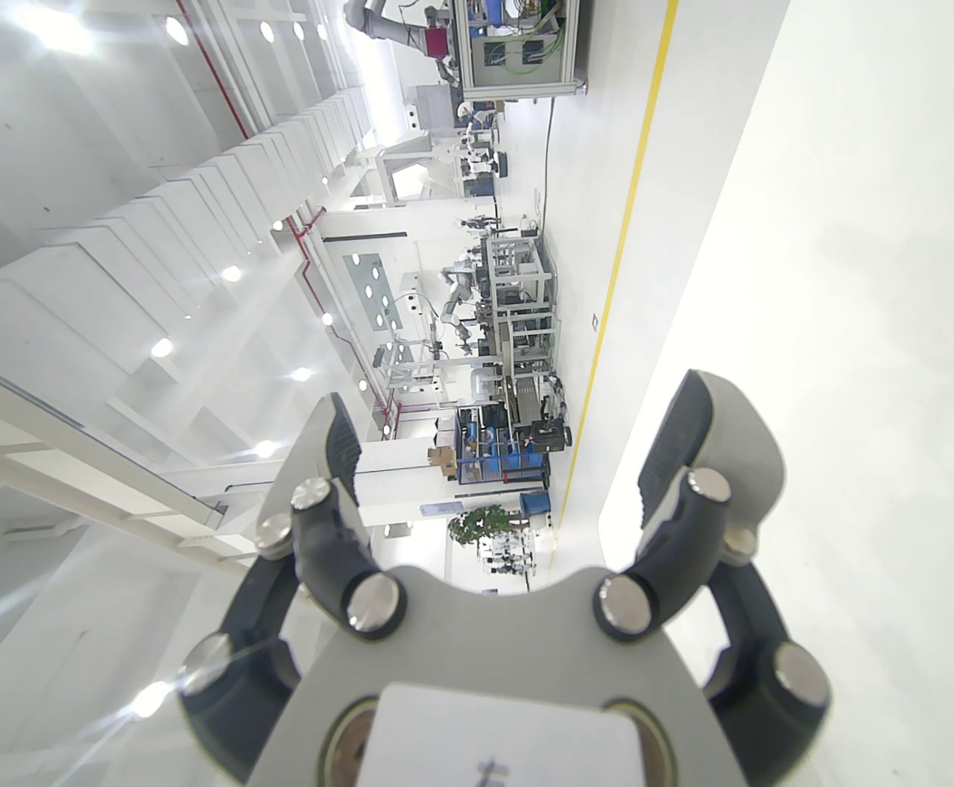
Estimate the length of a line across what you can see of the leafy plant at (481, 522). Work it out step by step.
Actual size: about 113.6 cm
Edges: (449, 534), (509, 513)
Apparent size = sqrt((509 - 449)^2 + (534 - 513)^2) = 64 px
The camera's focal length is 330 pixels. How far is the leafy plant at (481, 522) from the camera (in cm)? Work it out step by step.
Depth = focal length * actual size / apparent size = 330 * 113.6 / 64 = 585.8 cm
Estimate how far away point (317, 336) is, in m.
5.909
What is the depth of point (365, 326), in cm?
671.0
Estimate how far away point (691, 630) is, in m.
0.426
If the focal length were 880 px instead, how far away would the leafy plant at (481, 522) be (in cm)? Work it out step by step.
Depth = focal length * actual size / apparent size = 880 * 113.6 / 64 = 1562.0 cm
